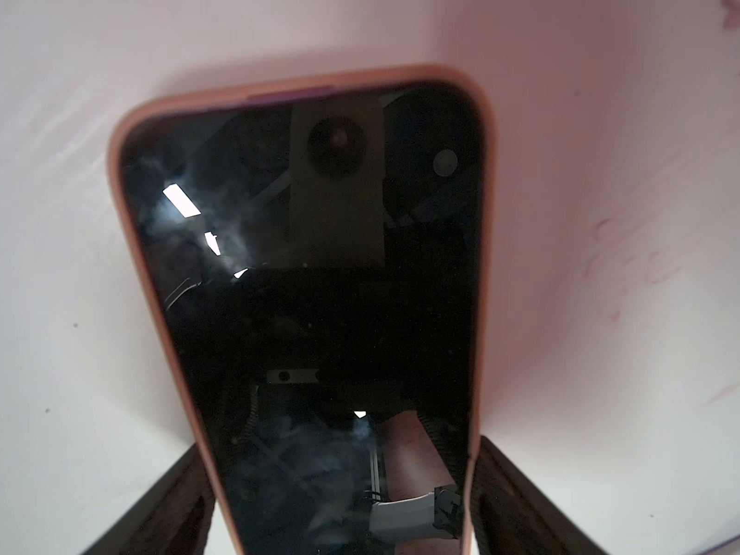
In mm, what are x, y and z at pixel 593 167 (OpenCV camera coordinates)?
(52, -24, 79)

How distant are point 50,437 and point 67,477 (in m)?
0.016

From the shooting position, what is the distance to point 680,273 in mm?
93

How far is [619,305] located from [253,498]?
117 mm

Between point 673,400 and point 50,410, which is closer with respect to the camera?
point 50,410

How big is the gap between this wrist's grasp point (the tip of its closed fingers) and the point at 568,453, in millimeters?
80

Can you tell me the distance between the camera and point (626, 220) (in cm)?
8.5

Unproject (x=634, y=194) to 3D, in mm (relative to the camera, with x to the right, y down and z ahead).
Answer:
(65, -19, 83)

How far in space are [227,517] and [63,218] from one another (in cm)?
8.9

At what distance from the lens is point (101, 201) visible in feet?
0.208

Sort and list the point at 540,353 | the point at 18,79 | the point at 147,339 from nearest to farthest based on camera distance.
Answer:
the point at 18,79
the point at 147,339
the point at 540,353

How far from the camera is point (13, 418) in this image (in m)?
0.079

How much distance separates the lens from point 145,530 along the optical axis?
0.190 feet

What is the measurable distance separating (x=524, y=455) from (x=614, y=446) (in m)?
0.032

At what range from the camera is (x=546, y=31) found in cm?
6.7

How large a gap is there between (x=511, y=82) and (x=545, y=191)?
0.025 metres

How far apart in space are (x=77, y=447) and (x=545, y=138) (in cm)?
15.0

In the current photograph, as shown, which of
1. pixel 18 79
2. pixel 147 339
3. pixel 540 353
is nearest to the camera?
pixel 18 79

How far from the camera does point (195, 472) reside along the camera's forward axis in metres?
0.077

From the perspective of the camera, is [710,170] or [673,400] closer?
[710,170]

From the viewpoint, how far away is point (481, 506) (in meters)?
0.088

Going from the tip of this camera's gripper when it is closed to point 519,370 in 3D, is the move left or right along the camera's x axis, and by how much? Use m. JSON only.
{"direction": "right", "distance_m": 0.054}

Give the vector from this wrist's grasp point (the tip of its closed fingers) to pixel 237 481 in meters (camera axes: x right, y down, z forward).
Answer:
(-0.029, 0.005, -0.010)

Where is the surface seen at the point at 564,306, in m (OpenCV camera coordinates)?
(0.054, 0.008, 0.093)

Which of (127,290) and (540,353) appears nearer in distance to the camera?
(127,290)

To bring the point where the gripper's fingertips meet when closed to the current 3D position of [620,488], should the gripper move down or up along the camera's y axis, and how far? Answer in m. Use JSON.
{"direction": "down", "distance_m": 0.024}

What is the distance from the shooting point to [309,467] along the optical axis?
0.281ft
